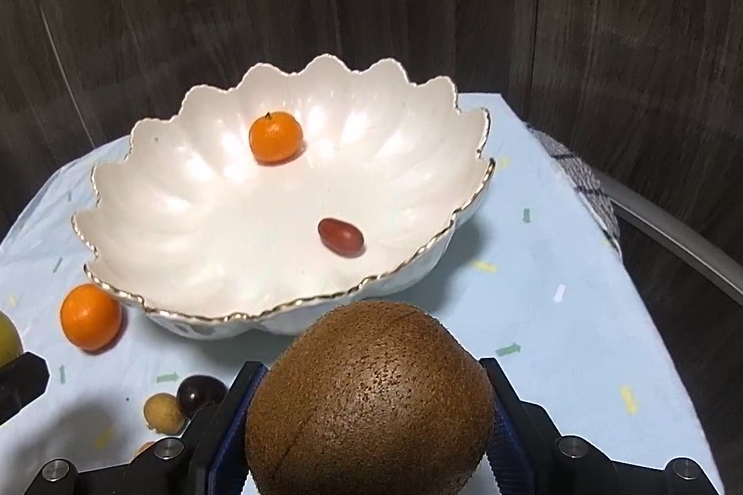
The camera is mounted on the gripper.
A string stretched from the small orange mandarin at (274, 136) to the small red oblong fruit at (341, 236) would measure 0.127 m.
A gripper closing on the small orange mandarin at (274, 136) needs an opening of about 0.047 m.
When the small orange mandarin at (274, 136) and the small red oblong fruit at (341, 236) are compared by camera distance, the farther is the small orange mandarin.
